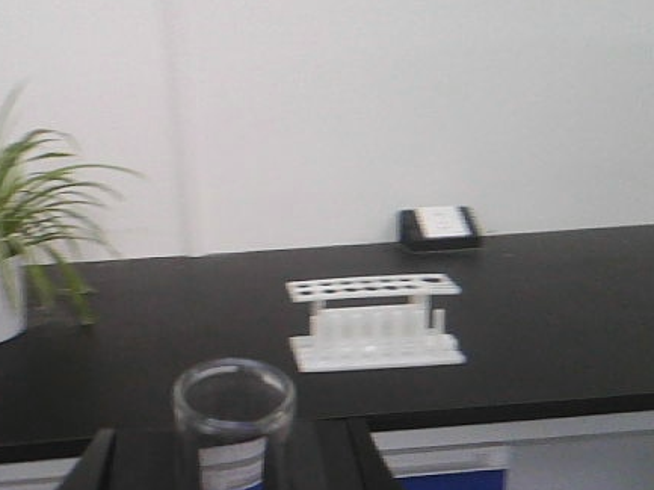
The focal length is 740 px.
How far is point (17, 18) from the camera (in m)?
1.361
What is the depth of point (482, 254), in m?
1.448
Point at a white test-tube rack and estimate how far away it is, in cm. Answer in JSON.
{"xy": [404, 333], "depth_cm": 101.0}
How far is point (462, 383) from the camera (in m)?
0.927
